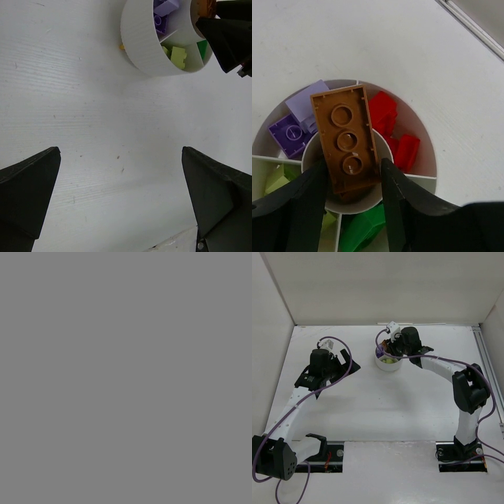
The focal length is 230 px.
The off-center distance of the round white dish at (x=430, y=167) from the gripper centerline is 6 cm to the right.
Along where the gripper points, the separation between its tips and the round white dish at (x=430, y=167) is 2 cm.
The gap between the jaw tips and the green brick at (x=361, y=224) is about 5 cm.
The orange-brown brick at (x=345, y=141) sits 2 cm from the gripper's fingertips.
